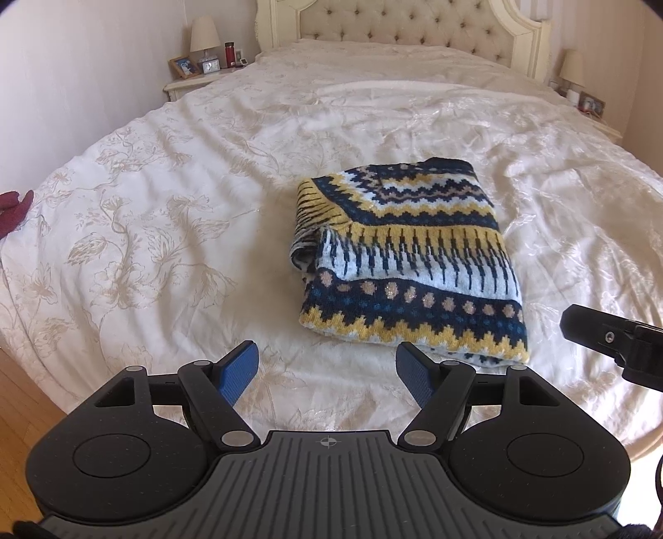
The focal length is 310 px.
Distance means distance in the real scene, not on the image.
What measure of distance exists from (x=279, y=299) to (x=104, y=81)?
55.94 inches

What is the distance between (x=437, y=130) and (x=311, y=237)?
39.9 centimetres

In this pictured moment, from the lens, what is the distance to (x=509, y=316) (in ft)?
0.73

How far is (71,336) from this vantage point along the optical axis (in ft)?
0.72

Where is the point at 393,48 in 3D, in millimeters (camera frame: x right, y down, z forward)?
(284, -1063, 1138)

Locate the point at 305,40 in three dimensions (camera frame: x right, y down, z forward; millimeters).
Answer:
(-141, -1219, 1253)

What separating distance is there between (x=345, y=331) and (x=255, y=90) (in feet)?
2.57

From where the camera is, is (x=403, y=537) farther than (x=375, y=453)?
No

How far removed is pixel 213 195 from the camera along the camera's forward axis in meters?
0.36

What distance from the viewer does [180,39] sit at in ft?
3.98

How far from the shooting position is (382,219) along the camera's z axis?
0.30 meters

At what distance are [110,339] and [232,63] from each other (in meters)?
1.71

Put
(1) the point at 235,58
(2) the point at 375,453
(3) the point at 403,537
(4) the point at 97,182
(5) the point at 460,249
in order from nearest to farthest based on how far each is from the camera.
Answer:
(3) the point at 403,537 < (2) the point at 375,453 < (5) the point at 460,249 < (4) the point at 97,182 < (1) the point at 235,58

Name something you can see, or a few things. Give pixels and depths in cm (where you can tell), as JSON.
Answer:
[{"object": "dark red garment", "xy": [14, 211]}, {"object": "patterned knit sweater", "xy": [405, 257], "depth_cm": 25.9}, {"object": "cream bedspread", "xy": [165, 207], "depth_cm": 34.3}, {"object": "tufted headboard", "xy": [397, 25], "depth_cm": 120.8}]

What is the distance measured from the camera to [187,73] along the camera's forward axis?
1272 millimetres

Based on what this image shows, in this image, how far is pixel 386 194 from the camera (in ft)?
1.07

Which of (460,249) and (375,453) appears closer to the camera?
(375,453)

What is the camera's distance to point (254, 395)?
0.744 feet
